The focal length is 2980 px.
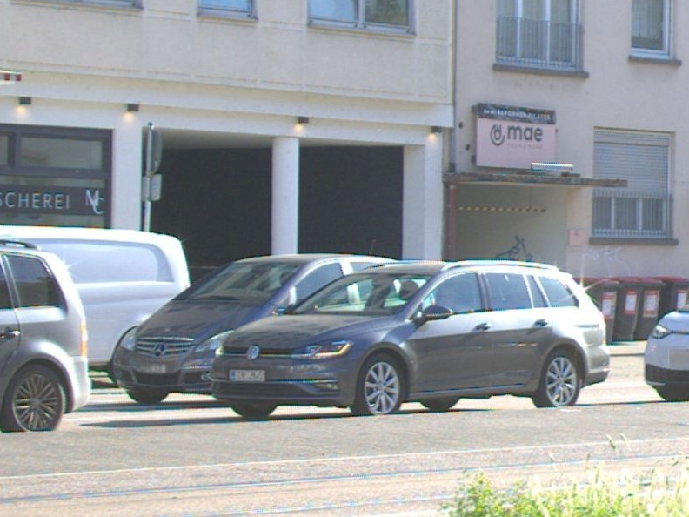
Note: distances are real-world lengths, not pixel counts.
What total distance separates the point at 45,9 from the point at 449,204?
917 cm

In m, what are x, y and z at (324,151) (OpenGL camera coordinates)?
(-0.29, 1.60, -44.75)

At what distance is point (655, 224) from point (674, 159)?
3.97 ft

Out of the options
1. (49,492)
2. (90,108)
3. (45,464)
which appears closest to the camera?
(49,492)

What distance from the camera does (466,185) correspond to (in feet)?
154

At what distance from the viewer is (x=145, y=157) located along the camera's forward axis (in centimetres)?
4206

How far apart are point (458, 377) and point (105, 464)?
862cm

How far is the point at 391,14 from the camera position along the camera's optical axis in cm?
4504

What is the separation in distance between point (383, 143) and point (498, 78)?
2.11 metres

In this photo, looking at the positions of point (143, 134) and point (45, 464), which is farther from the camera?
point (143, 134)

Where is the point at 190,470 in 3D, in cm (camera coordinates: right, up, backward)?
(-98, -134, -1902)

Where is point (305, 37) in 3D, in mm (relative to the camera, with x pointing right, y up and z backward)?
(-569, 3197, -43599)

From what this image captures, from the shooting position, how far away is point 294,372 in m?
26.7

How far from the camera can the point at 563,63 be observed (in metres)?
48.8

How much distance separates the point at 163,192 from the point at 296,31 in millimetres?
3219

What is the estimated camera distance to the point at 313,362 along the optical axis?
26.7 metres

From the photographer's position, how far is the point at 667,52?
51.0m

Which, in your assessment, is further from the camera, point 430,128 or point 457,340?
point 430,128

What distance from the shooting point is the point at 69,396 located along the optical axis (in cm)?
2394

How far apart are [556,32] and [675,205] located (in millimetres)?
4565

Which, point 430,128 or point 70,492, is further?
point 430,128

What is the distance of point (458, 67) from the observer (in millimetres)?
46109

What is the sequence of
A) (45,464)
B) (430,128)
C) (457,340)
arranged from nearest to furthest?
(45,464), (457,340), (430,128)
